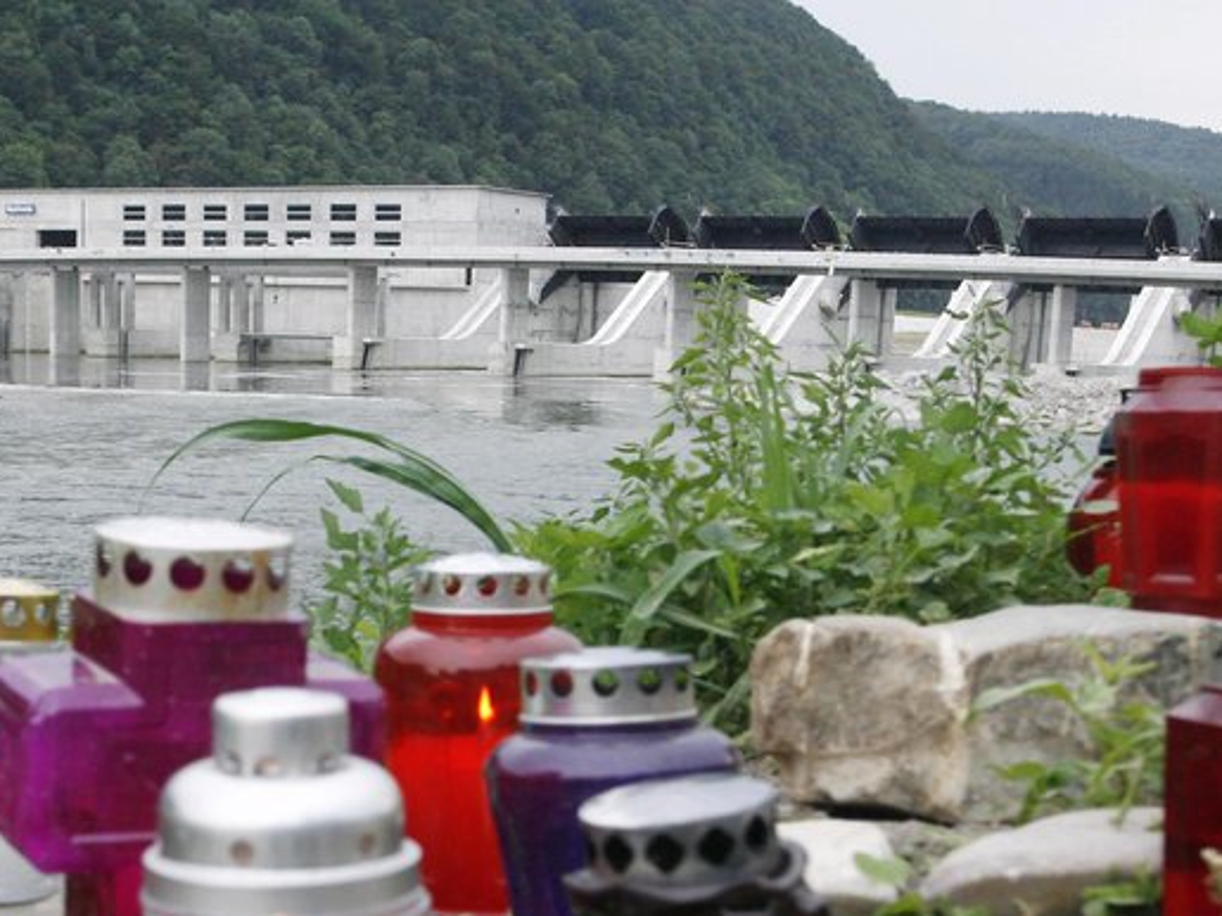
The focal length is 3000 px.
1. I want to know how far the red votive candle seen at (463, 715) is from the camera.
Roughly 1.35m.
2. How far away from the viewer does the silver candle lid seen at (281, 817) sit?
Estimated at 0.98m.
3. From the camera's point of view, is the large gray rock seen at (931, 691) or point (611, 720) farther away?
Farther: the large gray rock seen at (931, 691)
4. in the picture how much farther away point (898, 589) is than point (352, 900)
0.73m.
